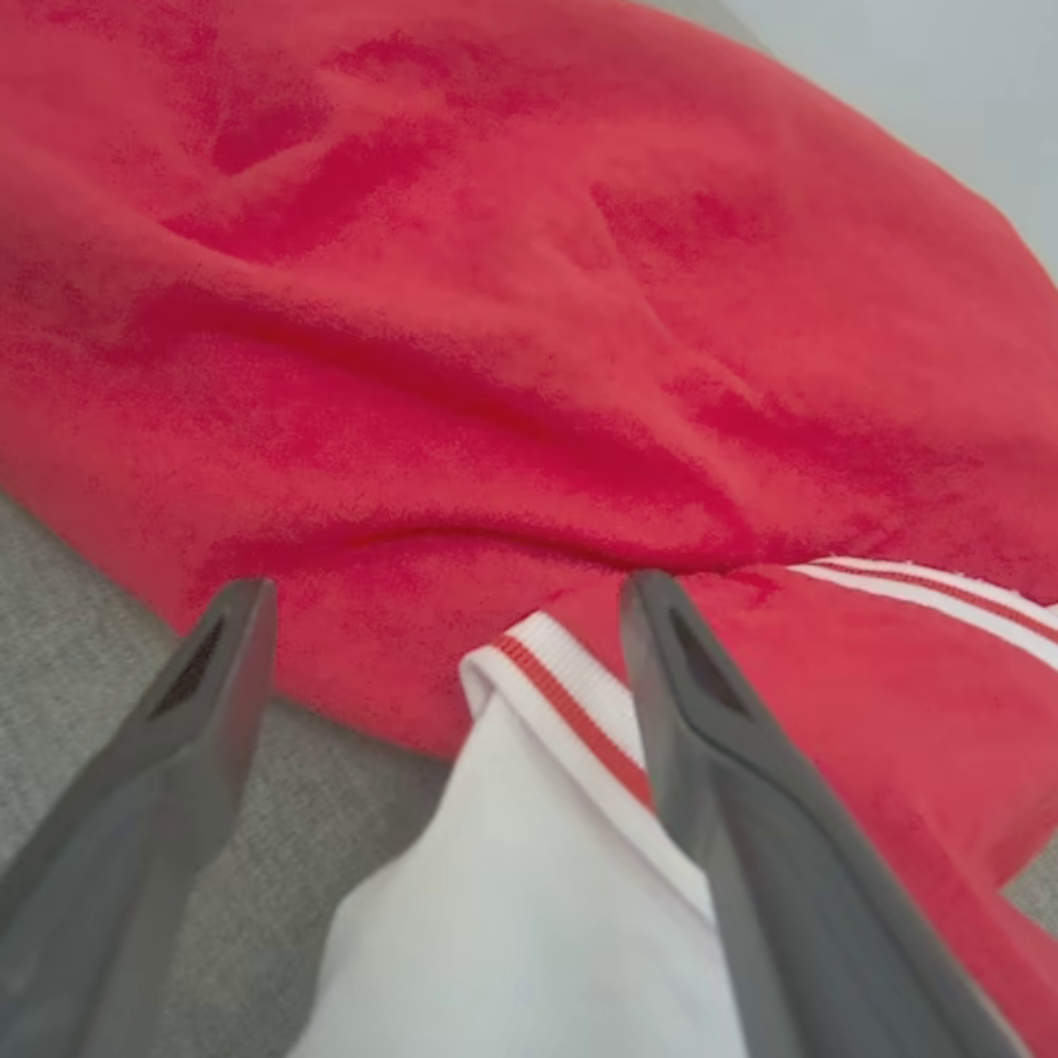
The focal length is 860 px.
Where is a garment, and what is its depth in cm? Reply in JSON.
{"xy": [384, 274], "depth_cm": 15.6}
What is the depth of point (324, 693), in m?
0.15
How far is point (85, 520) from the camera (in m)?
0.15
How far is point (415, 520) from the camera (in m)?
0.15
